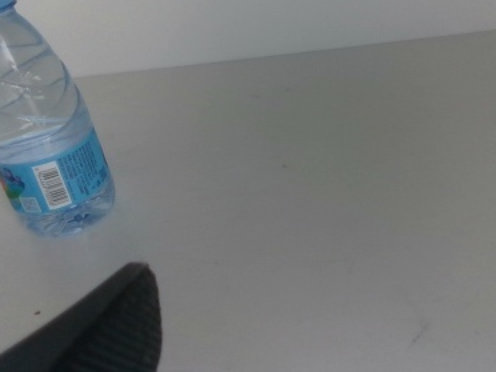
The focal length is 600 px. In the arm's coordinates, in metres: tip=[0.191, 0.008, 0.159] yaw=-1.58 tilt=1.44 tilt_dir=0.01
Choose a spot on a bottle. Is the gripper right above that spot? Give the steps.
Bottle: at (31, 111)
Where the gripper would land: below the image
Error right in the image ≈ -0.179 m
Error up in the image ≈ 0.233 m
Image right, in the arm's axes = (cos(yaw), sin(yaw)) = (cos(-1.58), sin(-1.58)) = (-0.009, -1.000)
Image up, in the arm's axes = (-sin(yaw), cos(yaw)) = (1.000, -0.009)
Move = error right · image right + error up · image up = -0.179 · (-0.009, -1.000) + 0.233 · (1.000, -0.009) = (0.235, 0.177) m
Goal = tip + move = (0.191, 0.008) + (0.235, 0.177) = (0.426, 0.185) m
Length of the move = √(0.235² + 0.177²) = 0.294 m
Lined up (within 0.02 m)? 0.294 ≥ 0.02, so no
